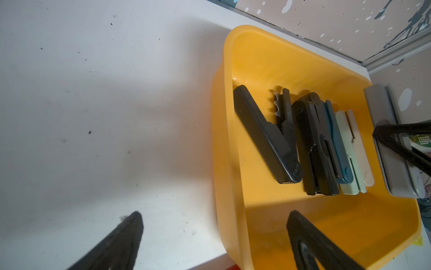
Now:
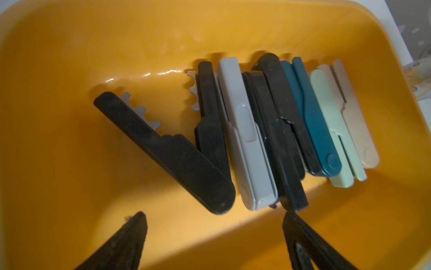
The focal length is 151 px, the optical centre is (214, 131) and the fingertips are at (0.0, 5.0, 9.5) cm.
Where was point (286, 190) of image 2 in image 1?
[327, 180]
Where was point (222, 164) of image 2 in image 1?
[295, 151]
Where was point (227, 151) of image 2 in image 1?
[296, 145]
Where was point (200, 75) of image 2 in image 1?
[283, 95]
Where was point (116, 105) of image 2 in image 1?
[248, 95]
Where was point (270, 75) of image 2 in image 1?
[316, 106]
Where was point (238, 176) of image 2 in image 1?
[302, 162]
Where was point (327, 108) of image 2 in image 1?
[344, 138]
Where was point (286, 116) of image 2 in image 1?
[324, 134]
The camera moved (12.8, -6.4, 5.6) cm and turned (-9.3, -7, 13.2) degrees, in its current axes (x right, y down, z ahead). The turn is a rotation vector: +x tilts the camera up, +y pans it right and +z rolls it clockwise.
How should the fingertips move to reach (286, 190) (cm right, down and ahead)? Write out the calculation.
Match in image 1: (327, 180)
Lens distortion: small
With the camera's turn undone = (327, 180) rotated by (9.3, 7, -13.2) degrees = (362, 127)
Disparity in x = 362 − 286 = 76 px
Pixels from centre = 362 − 214 = 148 px
Depth = (focal length × move right − pixels from centre × move ahead) ÷ disparity = (151 × 12.8 − 148 × 5.6) ÷ 76 = (1932.8 − 828.8) ÷ 76 = 1104 ÷ 76 = 14.5 cm
Right of the camera ≈ 6.9 cm
Down from the camera ≈ 5.3 cm
Offset = (right, down, depth) − fingertips = (6.9, 5.3, 14.5) − (0.0, 5.0, 9.5) = (6.9, 0.3, 5.0) cm
Would closing now pinch that exact spot? no
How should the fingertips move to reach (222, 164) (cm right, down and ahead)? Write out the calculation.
Match in image 1: (295, 151)
Lens distortion: small
With the camera's turn undone = (295, 151) rotated by (9.3, 7, -13.2) degrees = (320, 104)
Disparity in x = 320 − 222 = 98 px
Pixels from centre = 320 − 214 = 106 px
Depth = (focal length × move right − pixels from centre × move ahead) ÷ disparity = (151 × 12.8 − 106 × 5.6) ÷ 98 = (1932.8 − 593.6) ÷ 98 = 1339.2 ÷ 98 = 13.7 cm
Right of the camera ≈ 0.7 cm
Down from the camera ≈ 2.7 cm
Offset = (right, down, depth) − fingertips = (0.7, 2.7, 13.7) − (0.0, 5.0, 9.5) = (0.7, -2.3, 4.2) cm
Would closing now pinch that exact spot? no
